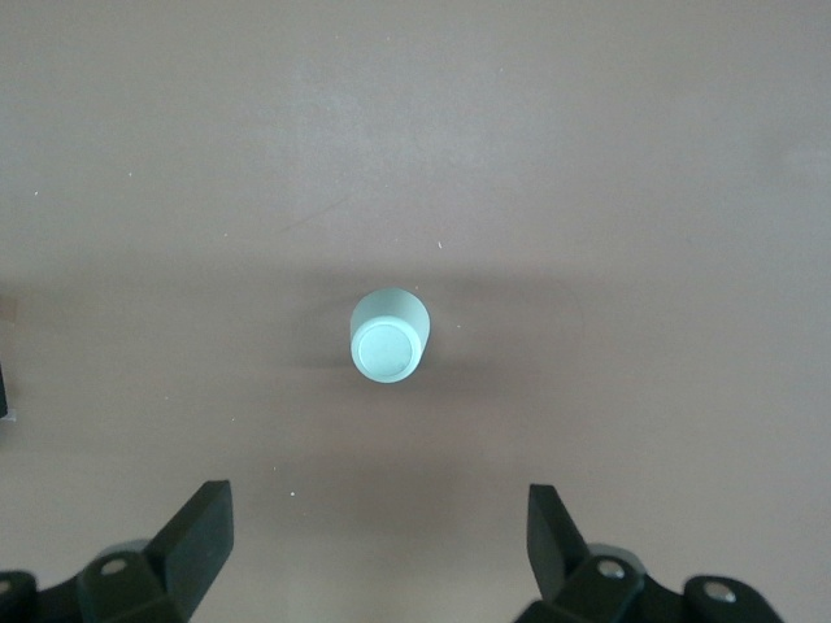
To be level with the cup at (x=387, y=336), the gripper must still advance 9.3 inches.
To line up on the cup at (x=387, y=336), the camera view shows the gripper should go up.
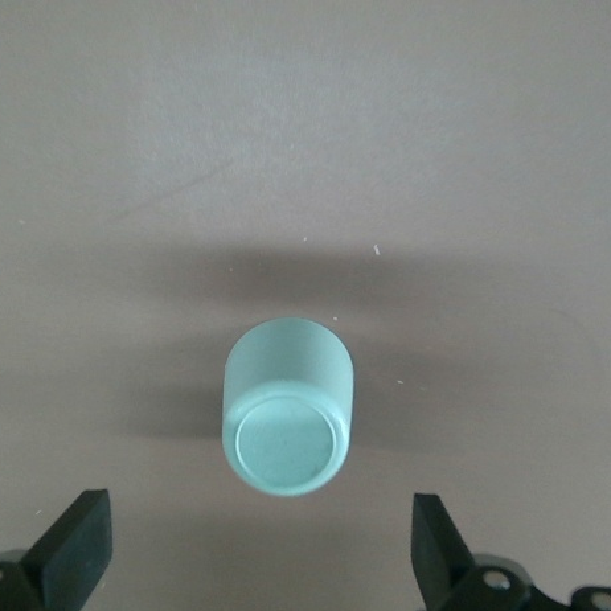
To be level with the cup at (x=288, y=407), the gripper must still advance 2.2 inches.
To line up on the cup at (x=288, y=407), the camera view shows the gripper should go up.
